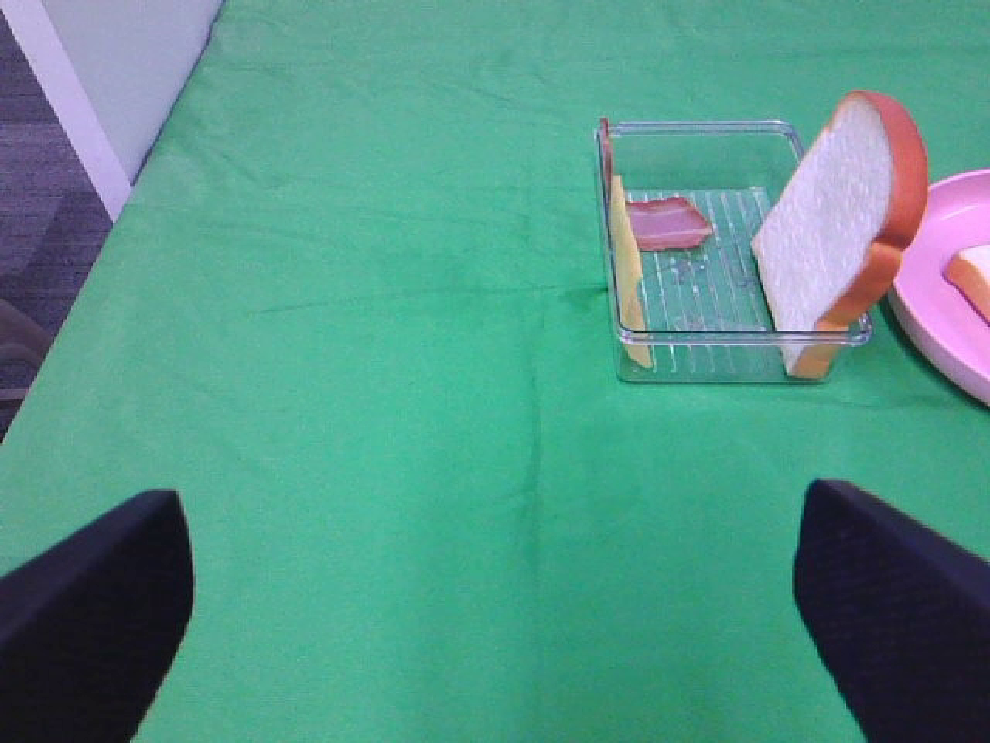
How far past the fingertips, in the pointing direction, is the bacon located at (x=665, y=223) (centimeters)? 41
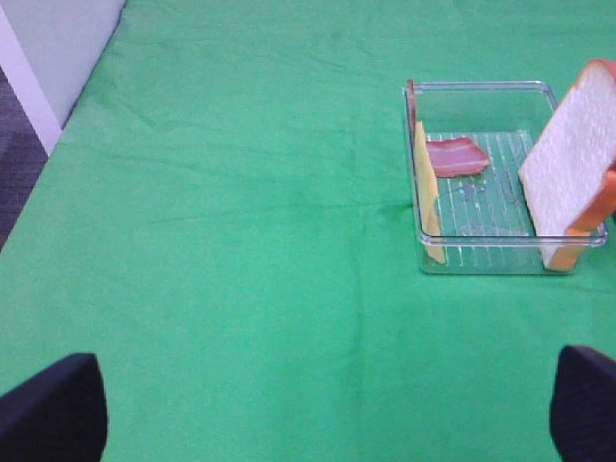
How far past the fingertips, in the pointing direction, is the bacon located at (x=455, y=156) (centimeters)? 41
